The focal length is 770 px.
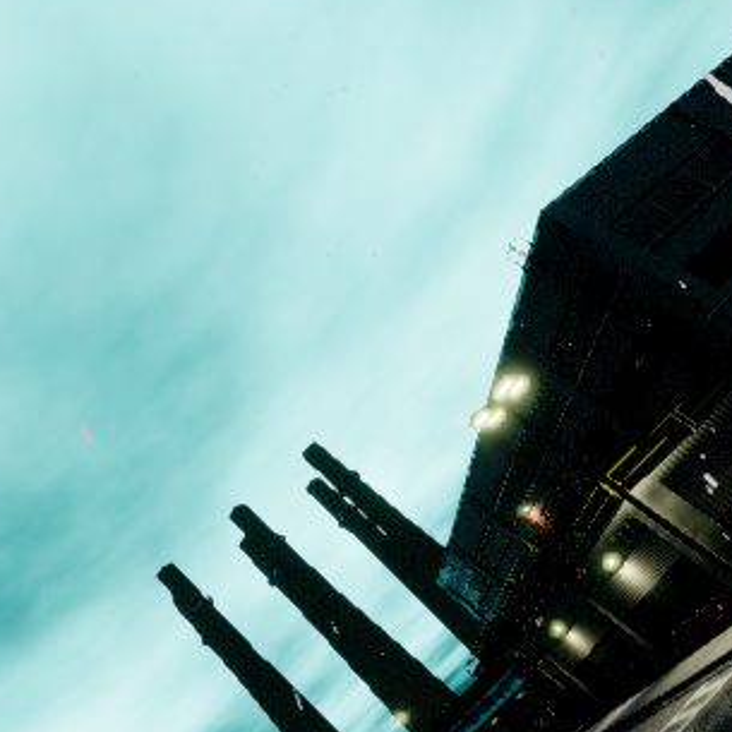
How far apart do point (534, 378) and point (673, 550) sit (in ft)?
49.8

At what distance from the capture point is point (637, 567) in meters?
28.9

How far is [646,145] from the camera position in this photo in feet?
121

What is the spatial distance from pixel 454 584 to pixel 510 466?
21.0 meters

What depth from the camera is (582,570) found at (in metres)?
31.8

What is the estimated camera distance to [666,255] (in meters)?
33.1

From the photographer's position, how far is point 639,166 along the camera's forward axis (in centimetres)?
3604

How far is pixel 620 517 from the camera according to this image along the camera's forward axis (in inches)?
1100

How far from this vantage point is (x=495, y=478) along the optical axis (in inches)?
1948

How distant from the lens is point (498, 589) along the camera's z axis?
191ft

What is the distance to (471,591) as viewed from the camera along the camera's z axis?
6301cm

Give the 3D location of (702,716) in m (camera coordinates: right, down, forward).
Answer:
(7.79, 8.50, 18.57)

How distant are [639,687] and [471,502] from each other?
66.5ft

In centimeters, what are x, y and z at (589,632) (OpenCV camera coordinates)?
(957, 1211, 3439)

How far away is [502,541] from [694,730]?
36443mm

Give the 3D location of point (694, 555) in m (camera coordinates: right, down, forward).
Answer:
(10.17, 6.41, 25.91)
